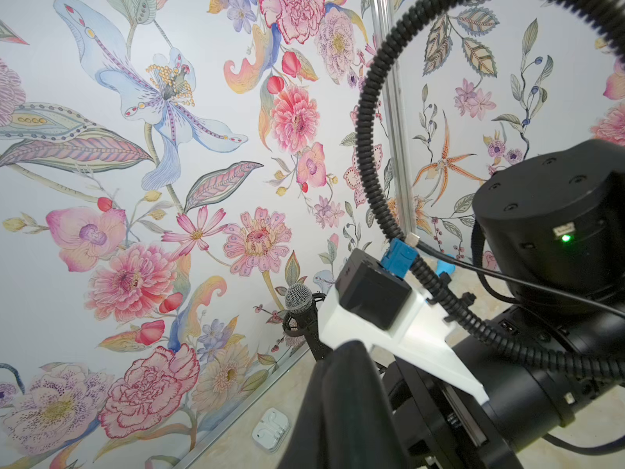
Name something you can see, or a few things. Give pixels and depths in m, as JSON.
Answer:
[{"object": "white earphone case", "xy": [270, 430], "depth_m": 0.503}, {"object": "black microphone", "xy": [299, 298], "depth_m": 0.466}]

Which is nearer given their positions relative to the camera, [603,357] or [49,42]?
[603,357]

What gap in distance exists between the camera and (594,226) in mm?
103

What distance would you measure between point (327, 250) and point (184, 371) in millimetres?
382

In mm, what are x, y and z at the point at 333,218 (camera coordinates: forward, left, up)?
(682, -55, 39)

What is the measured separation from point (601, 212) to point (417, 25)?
0.354 feet

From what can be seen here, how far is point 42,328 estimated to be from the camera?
1.282 ft

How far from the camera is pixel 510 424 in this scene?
0.13m

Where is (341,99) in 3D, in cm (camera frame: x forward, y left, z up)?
(62.9, -7.1, 30.8)

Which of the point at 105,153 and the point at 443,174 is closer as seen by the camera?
the point at 105,153

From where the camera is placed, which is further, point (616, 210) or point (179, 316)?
point (179, 316)

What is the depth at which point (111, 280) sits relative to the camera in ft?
1.40

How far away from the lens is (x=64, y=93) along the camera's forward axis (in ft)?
1.19

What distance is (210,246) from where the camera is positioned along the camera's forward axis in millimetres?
506

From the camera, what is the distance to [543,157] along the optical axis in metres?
0.14

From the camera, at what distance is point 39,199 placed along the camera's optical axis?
1.203ft

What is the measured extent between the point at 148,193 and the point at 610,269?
514 mm

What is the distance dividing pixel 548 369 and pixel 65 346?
0.56 m
